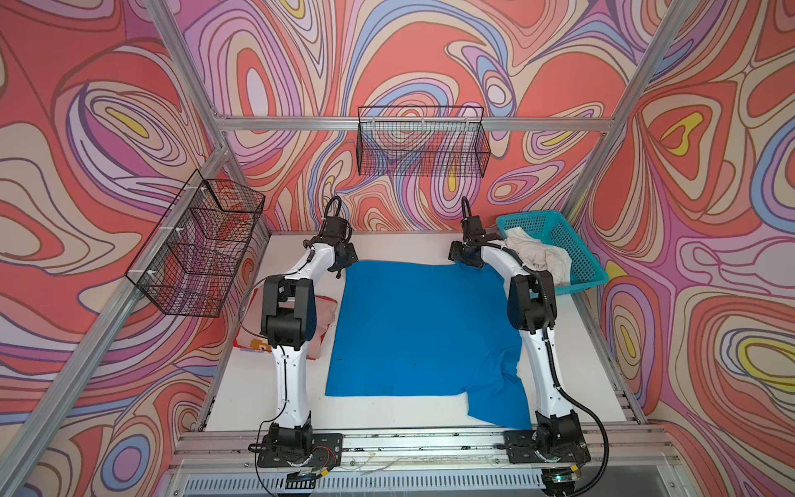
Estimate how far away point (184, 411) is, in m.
0.786
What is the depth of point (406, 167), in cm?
107.4
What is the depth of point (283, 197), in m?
1.150
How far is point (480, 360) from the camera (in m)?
0.890
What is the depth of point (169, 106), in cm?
75.7
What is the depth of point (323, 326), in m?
0.932
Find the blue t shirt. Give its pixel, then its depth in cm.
(450, 329), 96.3 cm
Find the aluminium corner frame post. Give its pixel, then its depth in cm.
(239, 168), 103.0 cm
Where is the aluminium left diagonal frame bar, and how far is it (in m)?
(111, 333), 0.564 m
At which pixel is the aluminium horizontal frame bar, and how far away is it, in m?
(357, 124), 0.893 m
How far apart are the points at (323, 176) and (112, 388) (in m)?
0.798
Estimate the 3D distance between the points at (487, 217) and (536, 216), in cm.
18.6
